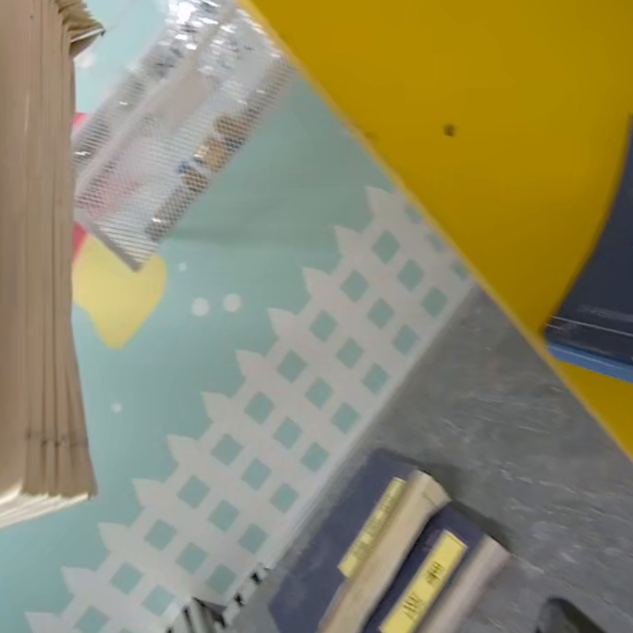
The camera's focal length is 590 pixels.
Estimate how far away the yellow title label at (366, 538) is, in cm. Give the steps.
Physical size ≈ 9.3 cm
Edges: (344, 575), (403, 480)
Size in pixels = √((403 - 344)² + (575 - 480)²) = 112 px
Distance = focal length · physical size / size in pixels = 590 · 9.3 / 112 = 49.0 cm
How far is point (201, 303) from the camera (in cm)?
67.1
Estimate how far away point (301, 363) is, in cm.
71.8
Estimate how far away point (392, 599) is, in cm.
48.0
